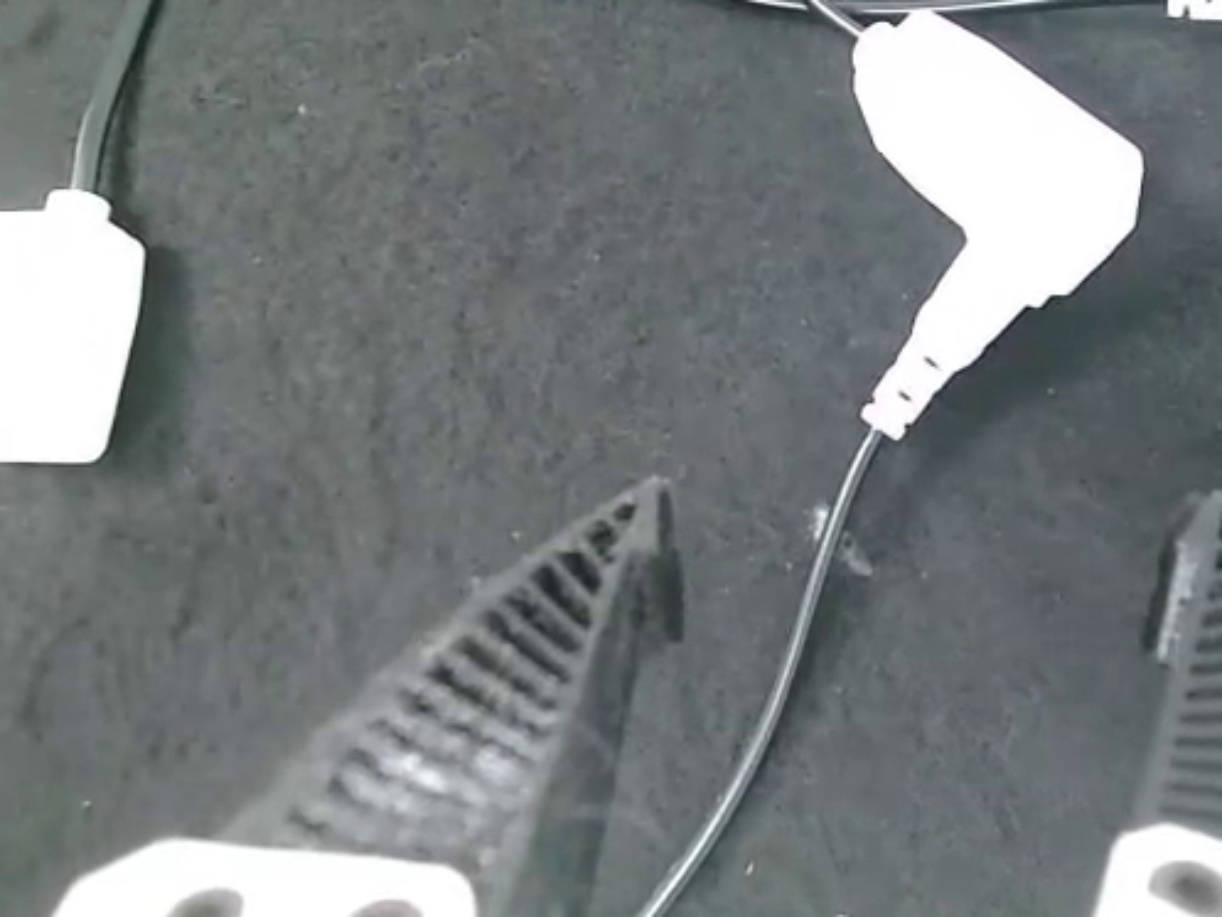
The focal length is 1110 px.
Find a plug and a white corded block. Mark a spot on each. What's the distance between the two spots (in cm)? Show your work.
Plug: at (1041, 185), depth ≈ 18.4 cm
White corded block: at (57, 266), depth ≈ 23.1 cm
Difference in the image plane ≈ 19.1 cm
Depth difference = 23.1 − 18.4 = 4.7 cm
Total distance = √(difference in the image plane² + depth difference²) = √(19.1² + 4.7²) = 19.7 cm
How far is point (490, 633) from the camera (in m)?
0.105
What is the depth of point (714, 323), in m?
0.213
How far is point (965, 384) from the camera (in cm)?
20.1
